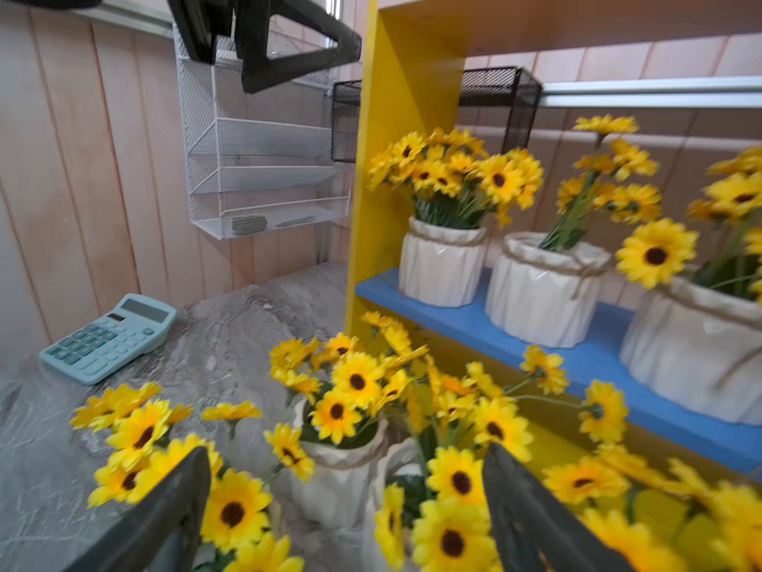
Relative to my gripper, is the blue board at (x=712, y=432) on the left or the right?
Right, judging by the image.
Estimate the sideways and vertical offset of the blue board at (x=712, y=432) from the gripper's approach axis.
Go 0.245 meters to the right and 0.093 meters down.
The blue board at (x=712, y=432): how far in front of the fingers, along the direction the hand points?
0.091 meters or so.
